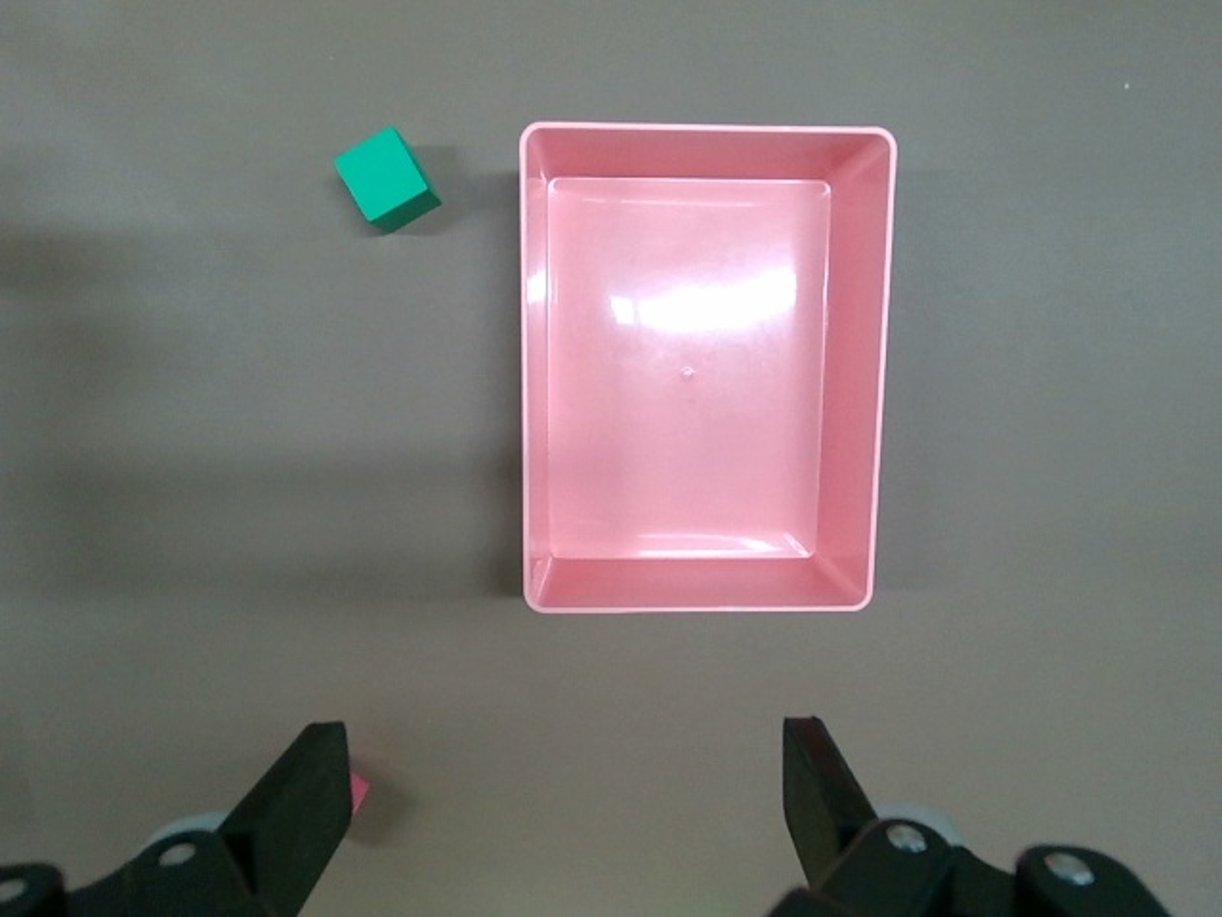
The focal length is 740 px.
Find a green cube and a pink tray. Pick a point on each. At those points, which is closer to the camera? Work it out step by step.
Green cube: pixel (392, 191), depth: about 50.7 cm
Pink tray: pixel (707, 266), depth: about 56.8 cm
Comparison: 50.7 < 56.8
Closer to the camera: green cube
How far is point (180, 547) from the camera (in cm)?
59.1
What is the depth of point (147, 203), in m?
0.553
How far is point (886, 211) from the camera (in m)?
0.471
